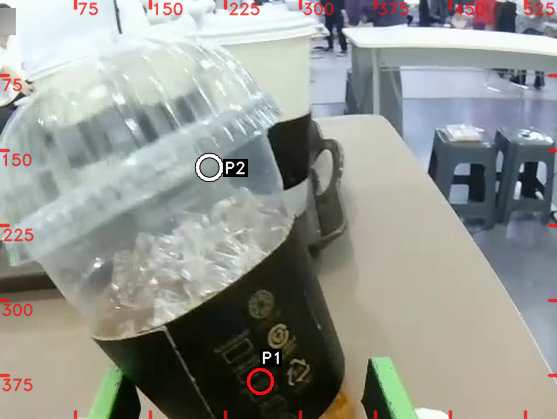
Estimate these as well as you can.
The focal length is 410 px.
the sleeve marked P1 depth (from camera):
109mm
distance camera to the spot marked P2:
100mm
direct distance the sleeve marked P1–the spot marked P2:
61mm
